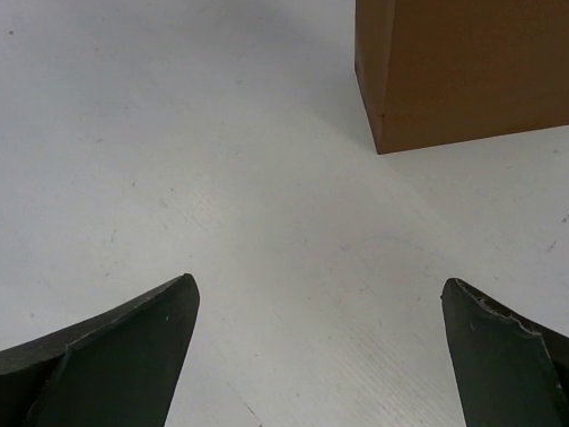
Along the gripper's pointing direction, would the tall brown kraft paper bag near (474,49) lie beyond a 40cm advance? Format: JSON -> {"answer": false}
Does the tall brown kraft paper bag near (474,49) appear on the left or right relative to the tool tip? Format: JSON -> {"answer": "right"}
